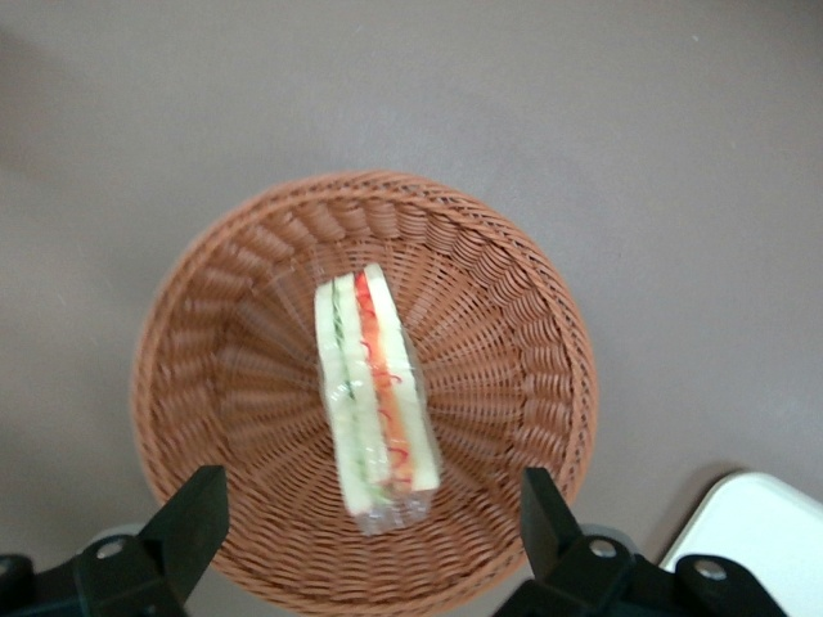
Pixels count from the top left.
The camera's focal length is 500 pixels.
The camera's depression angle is 85 deg.
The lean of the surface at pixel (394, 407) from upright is 52 deg.
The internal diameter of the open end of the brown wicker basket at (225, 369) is 0.270 meters.
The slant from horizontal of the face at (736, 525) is 4 deg.
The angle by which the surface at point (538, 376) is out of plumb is 25 deg.
